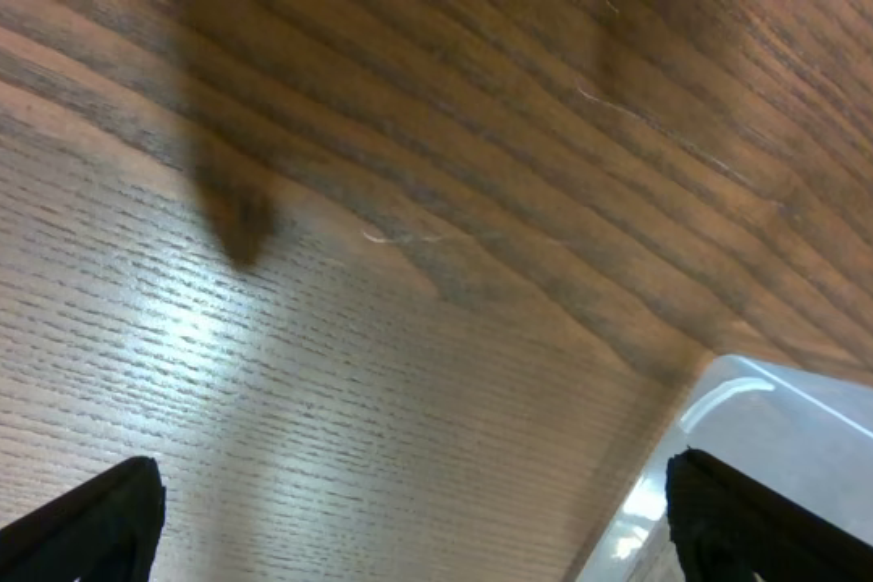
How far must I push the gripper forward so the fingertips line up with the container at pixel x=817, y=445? About 0.101 m.
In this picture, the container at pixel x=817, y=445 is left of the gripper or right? Right.
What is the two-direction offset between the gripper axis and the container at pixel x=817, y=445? Right 0.165 m / down 0.085 m.
